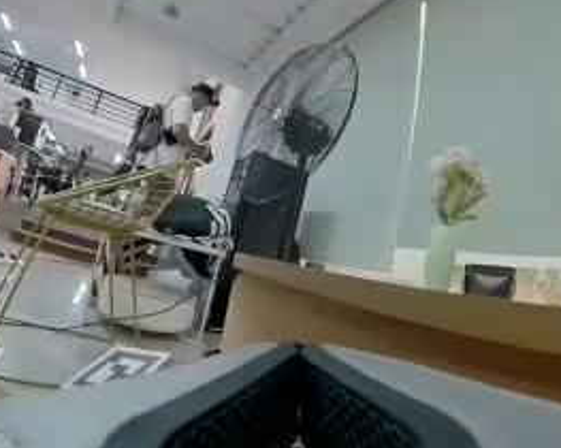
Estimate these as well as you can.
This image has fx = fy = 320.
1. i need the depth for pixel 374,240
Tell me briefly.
Maybe 5.3 ft.
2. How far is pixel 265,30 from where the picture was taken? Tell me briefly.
10.2 ft, roughly.
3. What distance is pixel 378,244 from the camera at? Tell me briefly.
5.2 ft, roughly.
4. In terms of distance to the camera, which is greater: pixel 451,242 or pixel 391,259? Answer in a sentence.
The more distant is pixel 391,259.
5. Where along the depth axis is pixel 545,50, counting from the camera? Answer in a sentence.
Pixel 545,50 sits about 3.1 ft away.
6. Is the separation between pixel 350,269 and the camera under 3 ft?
No
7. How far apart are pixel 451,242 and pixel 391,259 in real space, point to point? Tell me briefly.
Just about 3.2 ft.
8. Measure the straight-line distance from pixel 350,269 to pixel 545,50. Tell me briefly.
4.6 ft
